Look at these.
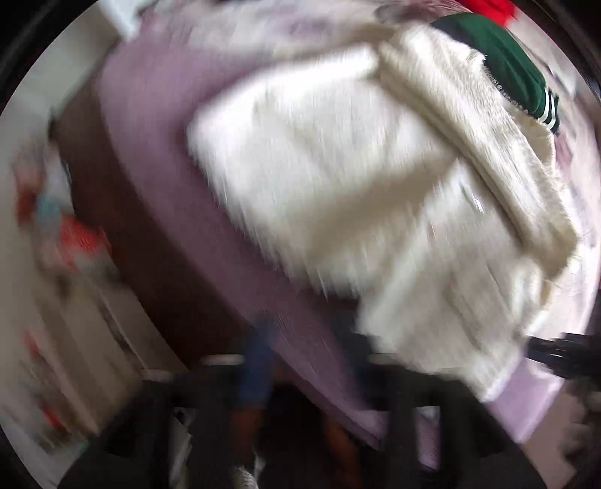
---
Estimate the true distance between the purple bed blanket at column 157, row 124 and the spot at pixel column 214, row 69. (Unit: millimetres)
About 124 mm, straight-line.
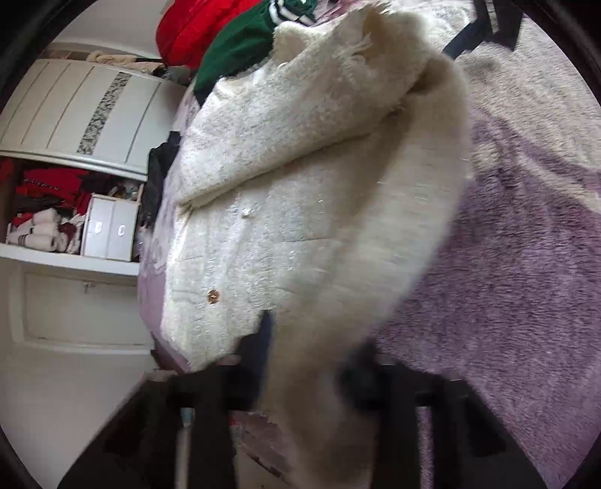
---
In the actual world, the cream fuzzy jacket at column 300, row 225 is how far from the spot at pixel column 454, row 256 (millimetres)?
Approximately 128 mm.
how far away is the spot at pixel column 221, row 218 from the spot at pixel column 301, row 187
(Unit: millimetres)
Somewhere around 152 mm.
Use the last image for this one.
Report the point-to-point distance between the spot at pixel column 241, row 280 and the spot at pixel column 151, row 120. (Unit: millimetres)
~1948 mm
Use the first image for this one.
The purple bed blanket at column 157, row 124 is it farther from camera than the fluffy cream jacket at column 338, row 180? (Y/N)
Y
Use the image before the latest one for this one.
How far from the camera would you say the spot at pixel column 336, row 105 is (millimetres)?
212 mm or so.
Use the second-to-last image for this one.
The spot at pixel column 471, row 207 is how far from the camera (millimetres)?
Looks like 204 mm.
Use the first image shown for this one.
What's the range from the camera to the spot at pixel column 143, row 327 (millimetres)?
The depth is 542 mm.
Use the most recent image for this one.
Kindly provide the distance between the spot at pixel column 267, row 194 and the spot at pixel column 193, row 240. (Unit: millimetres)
Looks like 202 mm.
